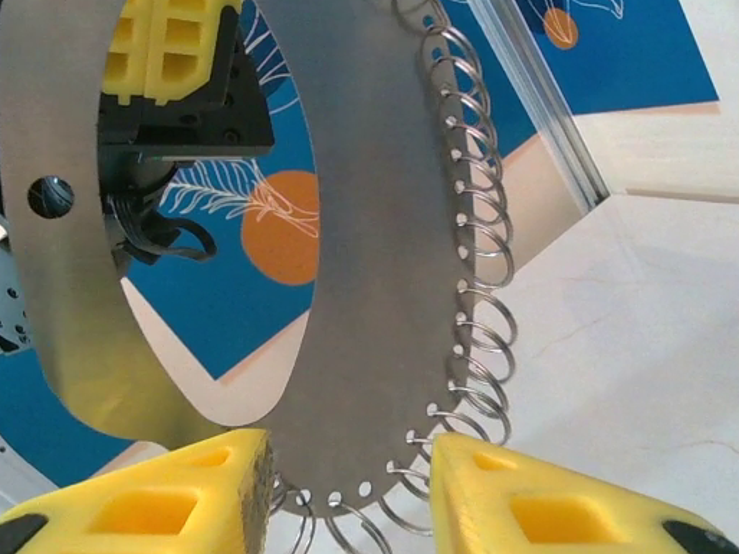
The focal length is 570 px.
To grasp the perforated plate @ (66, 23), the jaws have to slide left.
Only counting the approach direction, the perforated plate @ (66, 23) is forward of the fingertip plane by 6.2 centimeters.
